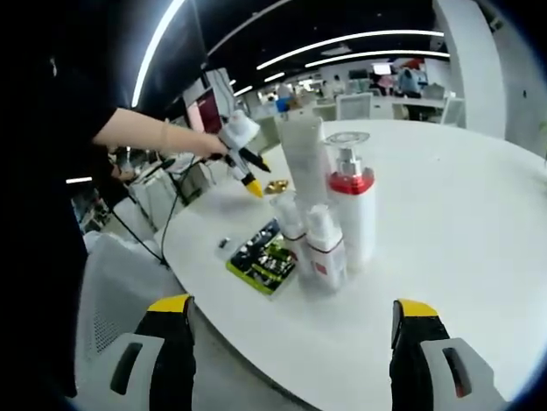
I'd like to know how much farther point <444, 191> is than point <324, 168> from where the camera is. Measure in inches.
3.6
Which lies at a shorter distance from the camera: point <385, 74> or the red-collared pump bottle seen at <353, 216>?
red-collared pump bottle seen at <353, 216>
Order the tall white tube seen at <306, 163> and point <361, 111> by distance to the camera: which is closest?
tall white tube seen at <306, 163>
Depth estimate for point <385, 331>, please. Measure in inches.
5.2
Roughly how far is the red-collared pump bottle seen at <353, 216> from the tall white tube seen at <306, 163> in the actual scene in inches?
2.7
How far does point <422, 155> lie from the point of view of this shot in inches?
15.8
